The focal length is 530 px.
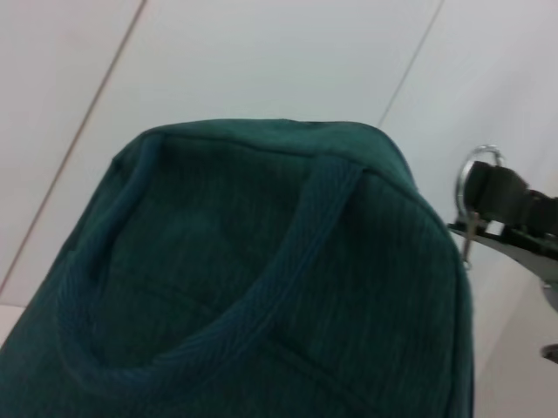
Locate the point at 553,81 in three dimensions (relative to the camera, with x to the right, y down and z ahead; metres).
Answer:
(0.540, -0.253, 1.036)

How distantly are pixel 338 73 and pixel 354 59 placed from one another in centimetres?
2.8

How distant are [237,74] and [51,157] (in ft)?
0.600

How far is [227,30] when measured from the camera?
1.539 feet

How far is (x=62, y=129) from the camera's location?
40.5 cm

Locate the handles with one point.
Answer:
(261,286)

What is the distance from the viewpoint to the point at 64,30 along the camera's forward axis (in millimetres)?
377

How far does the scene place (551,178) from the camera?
1.262 meters

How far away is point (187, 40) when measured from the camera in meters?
0.446

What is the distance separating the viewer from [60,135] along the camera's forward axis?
1.333 ft

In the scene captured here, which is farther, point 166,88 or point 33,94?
point 166,88

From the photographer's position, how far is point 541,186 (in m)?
1.238

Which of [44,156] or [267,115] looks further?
[267,115]

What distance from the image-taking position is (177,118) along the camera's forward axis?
0.470m

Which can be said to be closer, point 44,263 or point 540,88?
point 44,263

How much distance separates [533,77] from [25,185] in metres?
0.884

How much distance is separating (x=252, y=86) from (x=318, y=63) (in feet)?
0.302

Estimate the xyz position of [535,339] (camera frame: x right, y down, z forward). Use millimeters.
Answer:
(697, 340, 1427)
